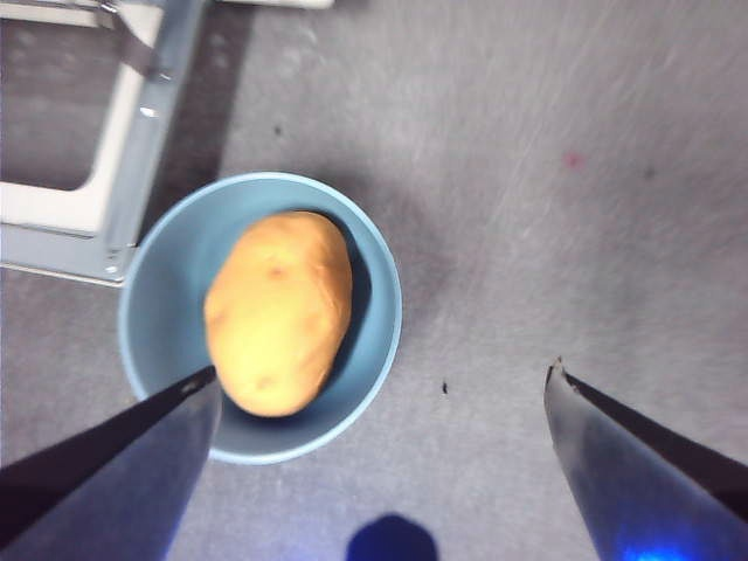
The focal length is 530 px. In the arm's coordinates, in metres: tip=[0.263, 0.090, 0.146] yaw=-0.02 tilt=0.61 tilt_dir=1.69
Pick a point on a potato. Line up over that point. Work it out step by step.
Potato: pixel (276, 310)
Going straight down, the gripper lands at: (406, 390)
Offset right in the image ≈ -0.052 m
Offset up in the image ≈ 0.032 m
Image right, in the arm's axes = (cos(yaw), sin(yaw)) = (cos(-0.02), sin(-0.02)) = (1.000, -0.020)
Image up, in the arm's axes = (-sin(yaw), cos(yaw)) = (0.020, 1.000)
Move = offset right × image right + offset up × image up = -0.052 × (1.000, -0.020) + 0.032 × (0.020, 1.000) = (-0.051, 0.033) m
Goal = tip + move = (0.263, 0.090) + (-0.051, 0.033) = (0.212, 0.123) m
Distance to move = √((-0.051)² + 0.033²) = 0.061 m
Lined up to begin with (within 0.02 m)? 0.061 ≥ 0.02, so no
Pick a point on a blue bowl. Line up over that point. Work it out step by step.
Blue bowl: pixel (178, 262)
Going straight down, the gripper lands at: (406, 390)
Offset right in the image ≈ -0.106 m
Offset up in the image ≈ 0.059 m
Image right, in the arm's axes = (cos(yaw), sin(yaw)) = (cos(-0.02), sin(-0.02)) = (1.000, -0.020)
Image up, in the arm's axes = (-sin(yaw), cos(yaw)) = (0.020, 1.000)
Move = offset right × image right + offset up × image up = -0.106 × (1.000, -0.020) + 0.059 × (0.020, 1.000) = (-0.105, 0.061) m
Goal = tip + move = (0.263, 0.090) + (-0.105, 0.061) = (0.158, 0.151) m
Distance to move = √((-0.105)² + 0.061²) = 0.121 m
Lined up to begin with (within 0.02 m)? 0.121 ≥ 0.02, so no
